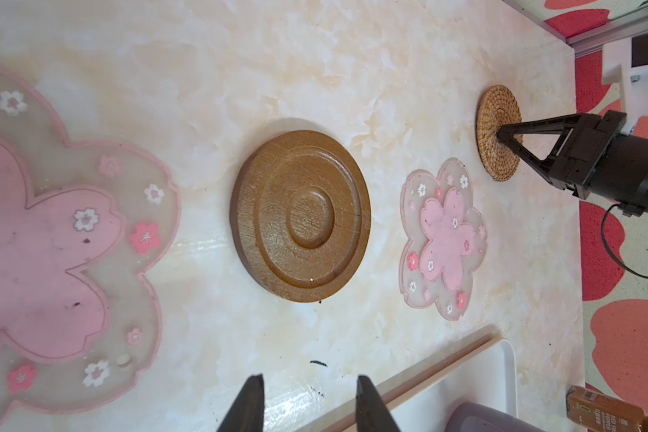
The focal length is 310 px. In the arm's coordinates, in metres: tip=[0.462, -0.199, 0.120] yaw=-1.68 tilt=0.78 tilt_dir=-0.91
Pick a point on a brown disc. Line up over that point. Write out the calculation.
Brown disc: pixel (298, 204)
Where the gripper would land: (207, 313)
Gap right in the image ≈ 0.059 m
Gap up in the image ≈ 0.062 m
Image right, in the arm's axes = (cos(yaw), sin(yaw)) = (cos(-1.68), sin(-1.68)) = (-0.109, -0.994)
Image up, in the arm's axes = (-sin(yaw), cos(yaw)) = (0.994, -0.109)
Move = gap right × image right + gap up × image up = 0.059 × (-0.109, -0.994) + 0.062 × (0.994, -0.109) = (0.055, -0.065) m
Goal = tip + move = (0.462, -0.199) + (0.055, -0.065) = (0.517, -0.264) m
Distance to move = √(0.055² + (-0.065)²) = 0.085 m
Already lined up (within 0.02 m)? 0.085 ≥ 0.02, so no
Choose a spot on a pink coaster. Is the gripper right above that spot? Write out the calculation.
Pink coaster: pixel (446, 231)
Where the gripper would land: (207, 313)
Gap right in the image ≈ 0.240 m
Gap up in the image ≈ 0.042 m
Image right, in the arm's axes = (cos(yaw), sin(yaw)) = (cos(-1.68), sin(-1.68)) = (-0.109, -0.994)
Image up, in the arm's axes = (-sin(yaw), cos(yaw)) = (0.994, -0.109)
Move = gap right × image right + gap up × image up = 0.240 × (-0.109, -0.994) + 0.042 × (0.994, -0.109) = (0.016, -0.243) m
Goal = tip + move = (0.462, -0.199) + (0.016, -0.243) = (0.478, -0.442) m
Distance to move = √(0.016² + (-0.243)²) = 0.244 m
Lined up (within 0.02 m)? 0.244 ≥ 0.02, so no
